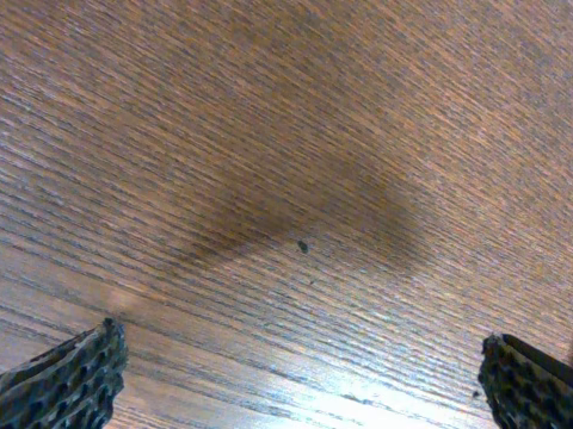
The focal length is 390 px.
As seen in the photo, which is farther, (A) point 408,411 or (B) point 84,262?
(A) point 408,411

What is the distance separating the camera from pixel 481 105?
0.374 feet

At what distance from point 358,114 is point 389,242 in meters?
0.038

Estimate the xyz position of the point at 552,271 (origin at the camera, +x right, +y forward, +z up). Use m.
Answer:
(0.089, 0.124, -0.019)

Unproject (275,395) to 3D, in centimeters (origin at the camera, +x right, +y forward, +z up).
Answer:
(-0.3, 11.1, -5.2)

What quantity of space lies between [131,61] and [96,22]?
0.038 ft

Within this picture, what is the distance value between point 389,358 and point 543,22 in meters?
0.115

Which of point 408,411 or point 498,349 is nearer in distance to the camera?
point 498,349

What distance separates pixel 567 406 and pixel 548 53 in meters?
0.105

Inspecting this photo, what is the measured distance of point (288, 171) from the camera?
4.16 inches

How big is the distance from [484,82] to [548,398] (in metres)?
0.087

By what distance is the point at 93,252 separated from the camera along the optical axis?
0.325 feet

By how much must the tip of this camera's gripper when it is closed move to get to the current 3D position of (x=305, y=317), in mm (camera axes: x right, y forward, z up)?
(0, 15, 5)

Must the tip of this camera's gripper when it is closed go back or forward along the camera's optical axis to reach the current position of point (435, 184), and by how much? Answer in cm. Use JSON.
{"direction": "forward", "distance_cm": 1.8}

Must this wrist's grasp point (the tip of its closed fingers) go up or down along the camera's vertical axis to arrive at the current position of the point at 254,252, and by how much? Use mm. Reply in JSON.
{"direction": "up", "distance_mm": 24}

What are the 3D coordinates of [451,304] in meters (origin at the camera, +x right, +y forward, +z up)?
(0.052, 0.118, -0.028)

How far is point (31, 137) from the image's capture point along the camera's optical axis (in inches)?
3.72

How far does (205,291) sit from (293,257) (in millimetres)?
25

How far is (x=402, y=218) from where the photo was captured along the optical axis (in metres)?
0.113

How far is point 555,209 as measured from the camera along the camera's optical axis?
12.2 centimetres

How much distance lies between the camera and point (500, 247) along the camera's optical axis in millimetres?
119

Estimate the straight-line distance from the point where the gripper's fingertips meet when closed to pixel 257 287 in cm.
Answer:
2.3

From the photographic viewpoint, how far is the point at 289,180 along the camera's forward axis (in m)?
0.106

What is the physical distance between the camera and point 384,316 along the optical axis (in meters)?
0.114
